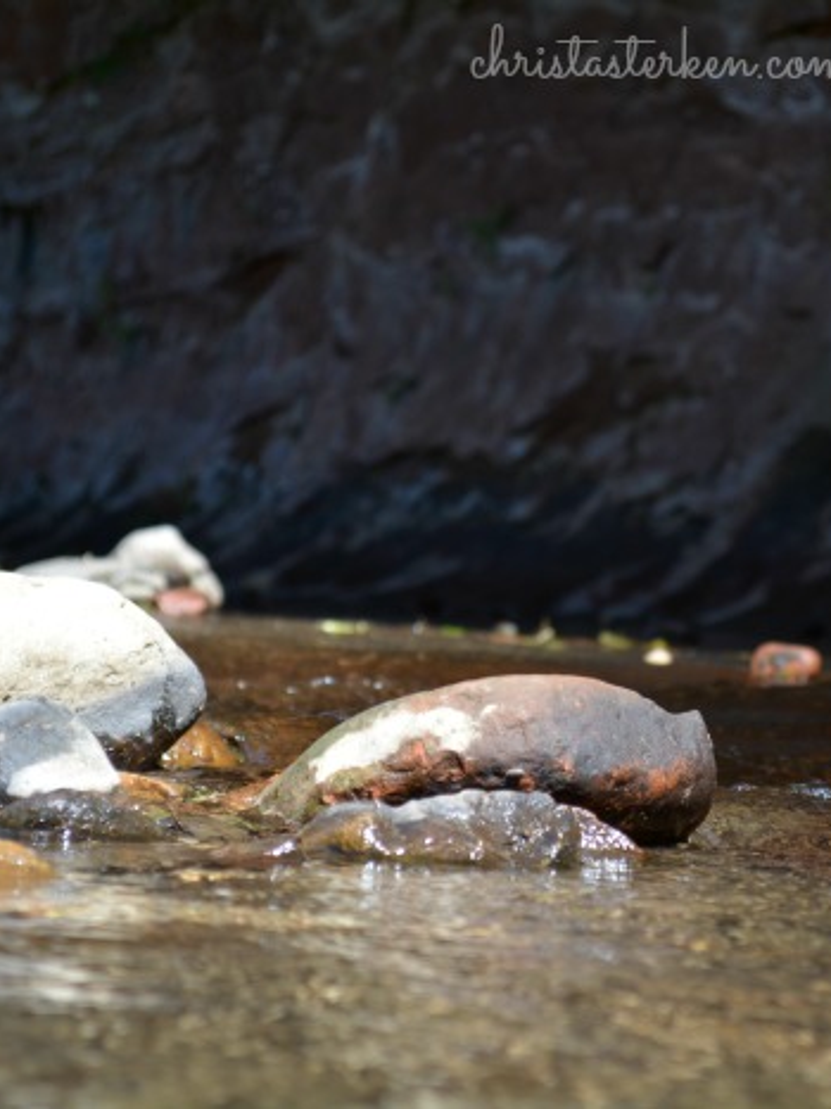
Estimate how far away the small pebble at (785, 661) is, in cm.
1099.2
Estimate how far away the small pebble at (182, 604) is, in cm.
1466.4
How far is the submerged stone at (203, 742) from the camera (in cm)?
666.0
